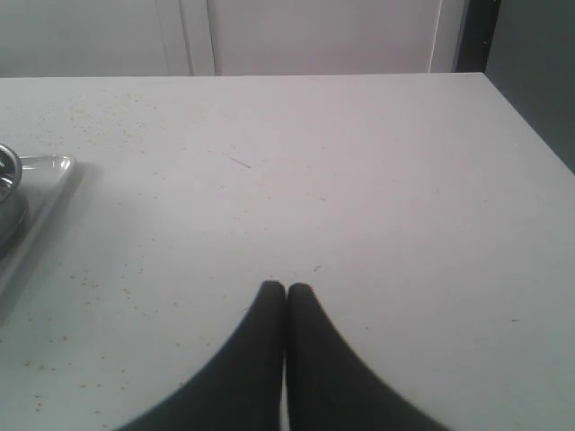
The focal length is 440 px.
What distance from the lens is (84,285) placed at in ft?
1.176

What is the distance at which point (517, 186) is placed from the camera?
17.62 inches

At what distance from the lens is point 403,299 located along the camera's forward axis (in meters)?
0.336

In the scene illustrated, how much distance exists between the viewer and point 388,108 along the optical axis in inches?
23.64

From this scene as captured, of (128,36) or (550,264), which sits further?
(128,36)

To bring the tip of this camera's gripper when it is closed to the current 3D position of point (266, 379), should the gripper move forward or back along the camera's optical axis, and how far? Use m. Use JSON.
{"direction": "back", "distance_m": 0.047}

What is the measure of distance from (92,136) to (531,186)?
506 mm

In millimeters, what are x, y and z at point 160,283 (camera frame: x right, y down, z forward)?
(-101, 70, 357)

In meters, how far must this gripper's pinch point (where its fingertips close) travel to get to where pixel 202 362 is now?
0.203

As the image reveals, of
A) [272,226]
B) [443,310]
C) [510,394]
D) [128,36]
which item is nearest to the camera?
[510,394]

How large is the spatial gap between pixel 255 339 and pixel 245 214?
0.341 meters

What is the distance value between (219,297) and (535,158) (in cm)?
37.4

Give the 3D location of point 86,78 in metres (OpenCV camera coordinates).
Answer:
(-0.322, -0.190, 0.721)

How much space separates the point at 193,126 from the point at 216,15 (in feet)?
1.005

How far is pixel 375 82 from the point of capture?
67.3 centimetres

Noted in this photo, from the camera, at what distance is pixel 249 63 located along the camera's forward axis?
32.73 inches

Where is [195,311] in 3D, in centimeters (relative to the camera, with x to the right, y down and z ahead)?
(-6.8, 8.6, 33.3)

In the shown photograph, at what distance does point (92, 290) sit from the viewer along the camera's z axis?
35.4 centimetres

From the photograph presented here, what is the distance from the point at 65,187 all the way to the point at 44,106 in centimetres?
23.7

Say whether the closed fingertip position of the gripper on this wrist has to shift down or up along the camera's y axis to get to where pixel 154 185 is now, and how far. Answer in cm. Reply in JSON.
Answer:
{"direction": "up", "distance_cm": 4.3}

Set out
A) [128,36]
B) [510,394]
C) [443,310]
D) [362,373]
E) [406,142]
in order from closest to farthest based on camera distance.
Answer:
[362,373], [510,394], [443,310], [406,142], [128,36]

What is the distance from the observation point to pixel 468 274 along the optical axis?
354 millimetres

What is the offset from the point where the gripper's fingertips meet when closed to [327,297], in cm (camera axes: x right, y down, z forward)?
(3.2, 4.6, 21.9)

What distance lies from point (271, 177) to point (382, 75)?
1.051ft

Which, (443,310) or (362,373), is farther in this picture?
(443,310)

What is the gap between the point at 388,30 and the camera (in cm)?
79.8
